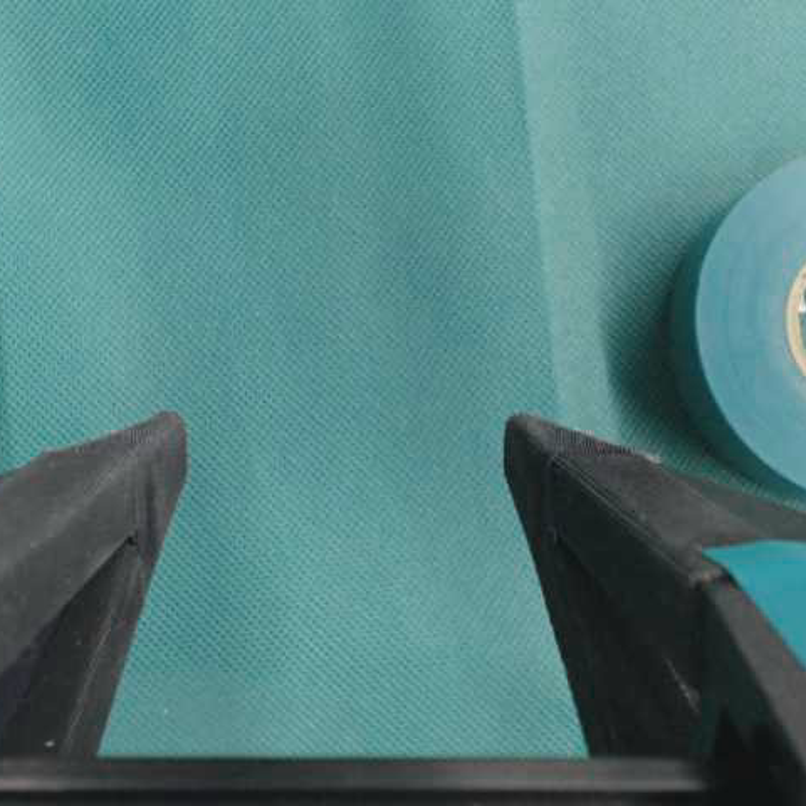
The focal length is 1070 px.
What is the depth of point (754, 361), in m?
0.209
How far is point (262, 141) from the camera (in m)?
0.233
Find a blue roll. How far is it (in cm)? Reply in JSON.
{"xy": [759, 402], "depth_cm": 20.8}
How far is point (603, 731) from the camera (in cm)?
12.6
